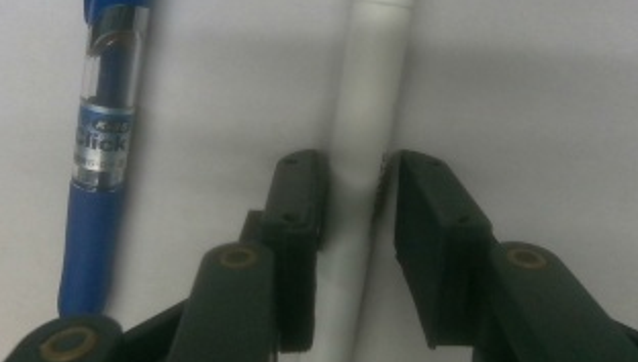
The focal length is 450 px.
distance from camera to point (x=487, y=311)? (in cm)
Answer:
The depth is 6.8 centimetres.
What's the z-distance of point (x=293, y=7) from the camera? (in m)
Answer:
I'd say 0.098 metres.
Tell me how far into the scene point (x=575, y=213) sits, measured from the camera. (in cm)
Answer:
Roughly 10.8 centimetres from the viewpoint.
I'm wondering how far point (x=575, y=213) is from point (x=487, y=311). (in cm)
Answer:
I get 5.6 centimetres.
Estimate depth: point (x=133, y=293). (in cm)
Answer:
I'd say 12.5 centimetres.
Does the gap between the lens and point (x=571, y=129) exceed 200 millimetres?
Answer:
No
